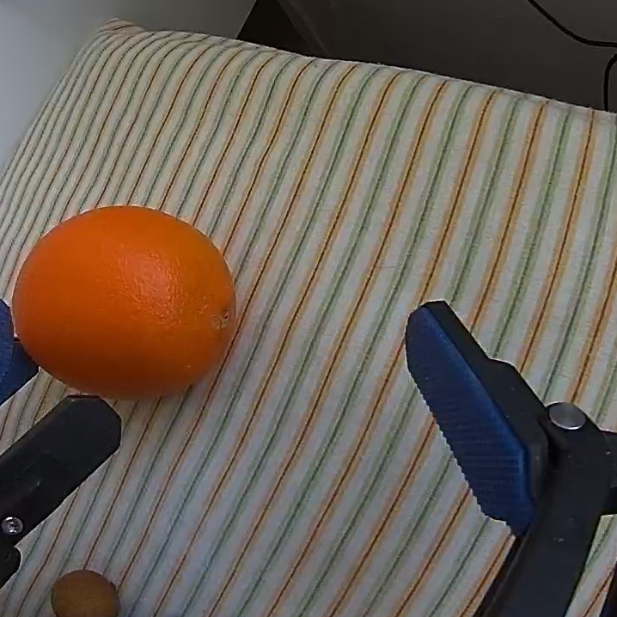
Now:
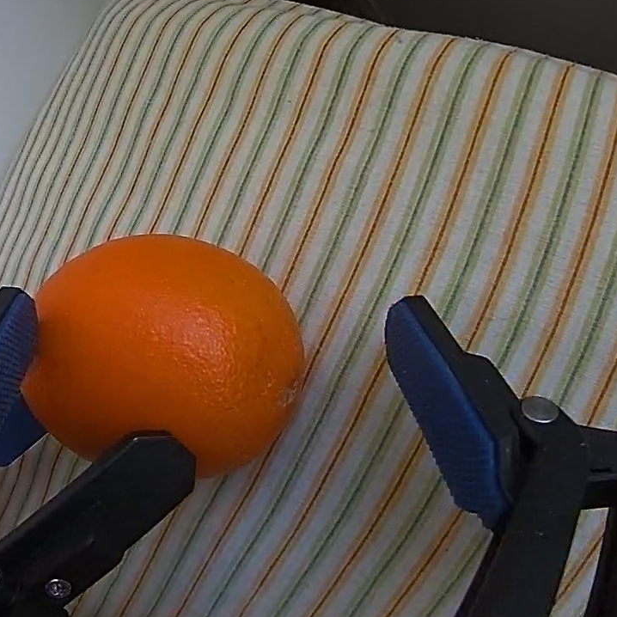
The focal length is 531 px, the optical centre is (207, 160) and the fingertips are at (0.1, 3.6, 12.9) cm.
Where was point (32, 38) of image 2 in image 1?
[21, 68]
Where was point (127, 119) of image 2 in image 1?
[103, 137]
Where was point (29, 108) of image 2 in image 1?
[17, 127]
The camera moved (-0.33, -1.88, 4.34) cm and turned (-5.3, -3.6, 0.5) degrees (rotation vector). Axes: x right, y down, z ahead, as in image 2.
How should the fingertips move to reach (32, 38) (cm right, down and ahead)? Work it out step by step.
In image 1: (21, 68)
Lens distortion: small
Corrected for the turn = (21, 68) rotated by (5.3, 3.6, -0.5) degrees = (53, 20)
Parallax in x = 53 - 32 = 21 px
Pixels from centre = 53 - 207 = -154 px
Depth = (focal length * move right - pixels from centre * move ahead) / parallax = (531 * (-0.33) - (-154) * 4.34) / 21 = (-175.23 - (-668.36)) / 21 = 493.13 / 21 = 23.5 cm
Right of the camera ~ -8.2 cm
Down from the camera ~ -5.7 cm
Offset = (right, down, depth) - fingertips = (-8.2, -5.7, 23.5) - (0.1, 3.6, 12.9) = (-8.3, -9.3, 10.6) cm
Between the fingers? no
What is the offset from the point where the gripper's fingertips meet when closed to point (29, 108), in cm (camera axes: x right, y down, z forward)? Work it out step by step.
In image 1: (17, 127)
Lens distortion: small
Corrected for the turn = (17, 127) rotated by (5.3, 3.6, -0.5) degrees = (52, 80)
Parallax in y = 80 - 108 = -28 px
Pixels from centre = 80 - 160 = -80 px
Depth = (focal length * move down - pixels from centre * move ahead) / parallax = (531 * (-1.88) - (-80) * 4.34) / (-28) = (-998.28 - (-347.2)) / (-28) = -651.08 / (-28) = 23.3 cm
Right of the camera ~ -8.1 cm
Down from the camera ~ -2.4 cm
Offset = (right, down, depth) - fingertips = (-8.1, -2.4, 23.3) - (0.1, 3.6, 12.9) = (-8.2, -6.0, 10.4) cm
Between the fingers? no
